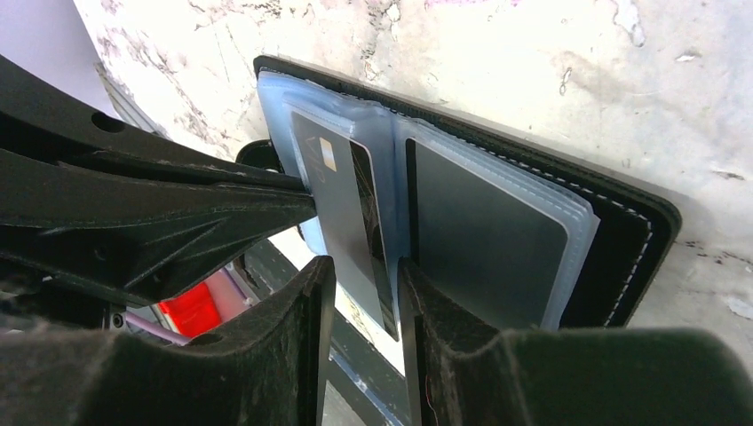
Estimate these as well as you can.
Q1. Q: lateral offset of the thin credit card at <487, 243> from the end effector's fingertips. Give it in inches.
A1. Right 1.4 in.

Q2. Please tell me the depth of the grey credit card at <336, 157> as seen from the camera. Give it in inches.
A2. 5.1 in.

